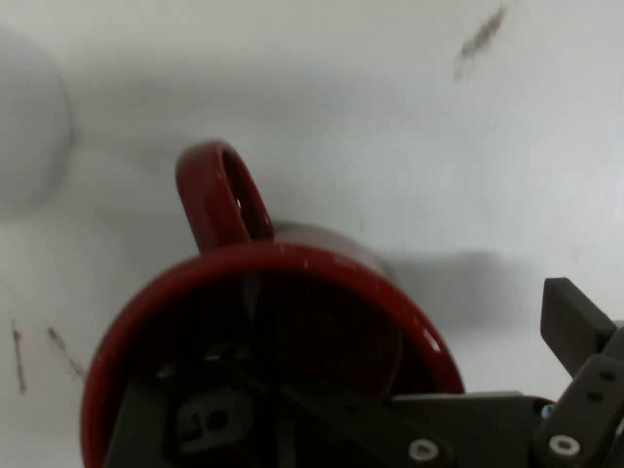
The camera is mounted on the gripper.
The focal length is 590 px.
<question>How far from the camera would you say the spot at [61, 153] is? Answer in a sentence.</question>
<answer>The photo places the spot at [61, 153] at a depth of 22.1 centimetres.</answer>
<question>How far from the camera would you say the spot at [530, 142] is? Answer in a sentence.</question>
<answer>From the viewpoint of this photo, the spot at [530, 142] is 22.0 centimetres away.</answer>
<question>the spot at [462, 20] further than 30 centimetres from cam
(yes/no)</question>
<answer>no</answer>
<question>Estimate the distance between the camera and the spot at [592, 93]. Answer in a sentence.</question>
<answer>From the look of it, the spot at [592, 93] is 21.6 centimetres from the camera.</answer>
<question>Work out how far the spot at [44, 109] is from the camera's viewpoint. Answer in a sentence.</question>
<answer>The depth of the spot at [44, 109] is 21.8 centimetres.</answer>
